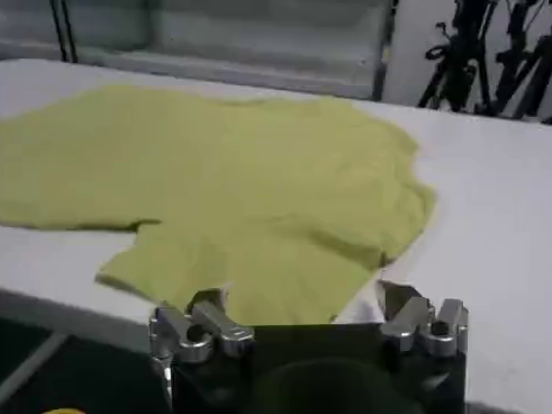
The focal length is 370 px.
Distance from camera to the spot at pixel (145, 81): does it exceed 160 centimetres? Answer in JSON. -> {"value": false}
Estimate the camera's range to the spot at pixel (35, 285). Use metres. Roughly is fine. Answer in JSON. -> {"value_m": 0.24}
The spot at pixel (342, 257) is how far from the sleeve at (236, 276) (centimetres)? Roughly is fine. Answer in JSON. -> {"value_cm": 8}
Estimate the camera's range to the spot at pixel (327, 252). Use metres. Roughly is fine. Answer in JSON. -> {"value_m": 0.28}
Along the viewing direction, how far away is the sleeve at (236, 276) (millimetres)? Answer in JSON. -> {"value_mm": 250}
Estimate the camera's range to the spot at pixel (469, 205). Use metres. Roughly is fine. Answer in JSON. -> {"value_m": 0.35}
